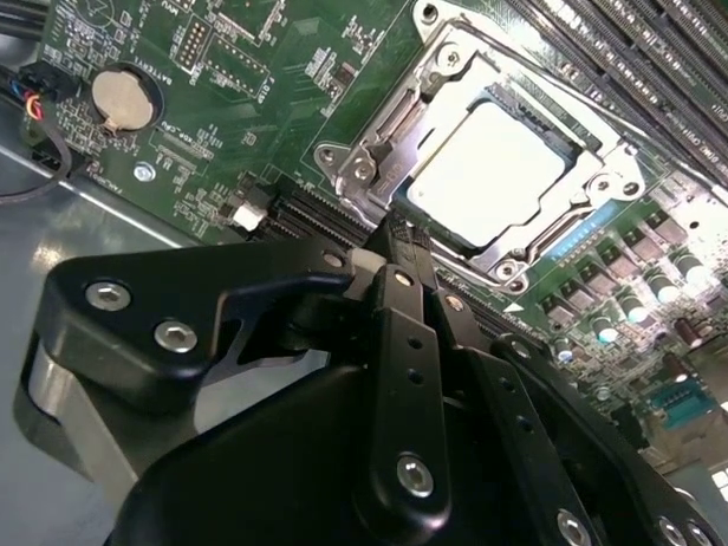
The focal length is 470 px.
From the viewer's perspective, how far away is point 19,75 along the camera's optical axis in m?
0.143

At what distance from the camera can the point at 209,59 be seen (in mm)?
150

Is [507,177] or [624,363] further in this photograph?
[624,363]

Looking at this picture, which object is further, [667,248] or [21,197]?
[667,248]

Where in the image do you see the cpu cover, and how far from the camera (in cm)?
[391, 137], 15.6 cm

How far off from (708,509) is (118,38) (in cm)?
29.0

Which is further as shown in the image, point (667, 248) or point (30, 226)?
point (667, 248)

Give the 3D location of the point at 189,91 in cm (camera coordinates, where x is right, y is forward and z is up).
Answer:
(-5.8, 15.7, 6.1)

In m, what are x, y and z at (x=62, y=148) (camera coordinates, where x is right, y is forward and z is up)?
(-0.100, 0.155, 0.041)

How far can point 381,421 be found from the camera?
0.069 metres

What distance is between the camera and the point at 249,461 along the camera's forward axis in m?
0.062

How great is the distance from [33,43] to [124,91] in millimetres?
46

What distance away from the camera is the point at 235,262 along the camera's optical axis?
0.093 m

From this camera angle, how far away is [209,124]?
0.163 meters

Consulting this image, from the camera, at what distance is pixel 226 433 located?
0.065m

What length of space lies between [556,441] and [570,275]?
10.6 cm

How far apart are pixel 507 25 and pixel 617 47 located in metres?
0.034

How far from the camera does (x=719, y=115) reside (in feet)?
0.489
